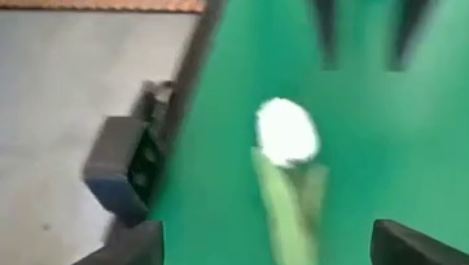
Where does the bud sit, left or right, with respect to the gripper? right
Work out how much the end effector should move sideways and vertically to point at the stem. (in mm) Leave out the unit. Positive means right and down. (30, 73)
how far forward along the gripper's pointing direction is the stem relative to the finger tips
(in mm) Leave out the unit. 123
